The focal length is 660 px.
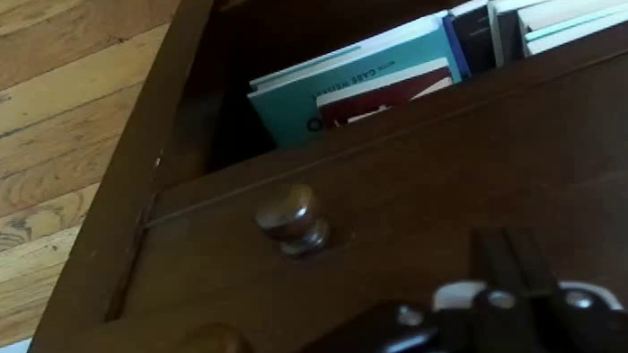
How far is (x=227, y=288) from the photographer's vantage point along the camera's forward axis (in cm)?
26.3

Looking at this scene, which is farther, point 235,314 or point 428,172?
point 428,172

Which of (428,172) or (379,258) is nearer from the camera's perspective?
(379,258)

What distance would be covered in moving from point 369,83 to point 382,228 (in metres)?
0.28

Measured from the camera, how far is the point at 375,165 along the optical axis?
290 mm

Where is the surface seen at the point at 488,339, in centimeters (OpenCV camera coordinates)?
(2.9, 2.8, 10.9)

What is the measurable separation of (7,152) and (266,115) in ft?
1.61

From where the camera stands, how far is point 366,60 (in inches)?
20.01

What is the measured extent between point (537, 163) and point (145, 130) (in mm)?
258

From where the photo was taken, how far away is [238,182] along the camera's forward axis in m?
0.34

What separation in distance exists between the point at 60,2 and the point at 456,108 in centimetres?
58.6

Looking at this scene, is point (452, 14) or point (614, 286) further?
point (452, 14)

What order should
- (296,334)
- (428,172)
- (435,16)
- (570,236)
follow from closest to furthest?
(570,236) < (296,334) < (428,172) < (435,16)

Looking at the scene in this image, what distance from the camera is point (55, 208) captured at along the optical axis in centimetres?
94.1

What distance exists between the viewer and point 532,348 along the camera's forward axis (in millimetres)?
102

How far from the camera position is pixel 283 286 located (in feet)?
0.82

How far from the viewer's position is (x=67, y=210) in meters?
0.94

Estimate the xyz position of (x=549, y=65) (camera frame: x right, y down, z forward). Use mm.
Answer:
(107, -51, 293)

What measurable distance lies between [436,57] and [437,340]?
0.41m

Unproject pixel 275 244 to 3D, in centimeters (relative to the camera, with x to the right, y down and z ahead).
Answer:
(-1.6, 2.9, 27.9)

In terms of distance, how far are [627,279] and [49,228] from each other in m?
0.91

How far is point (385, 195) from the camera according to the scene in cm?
27.0

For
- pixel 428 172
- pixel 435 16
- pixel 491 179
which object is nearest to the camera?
pixel 491 179
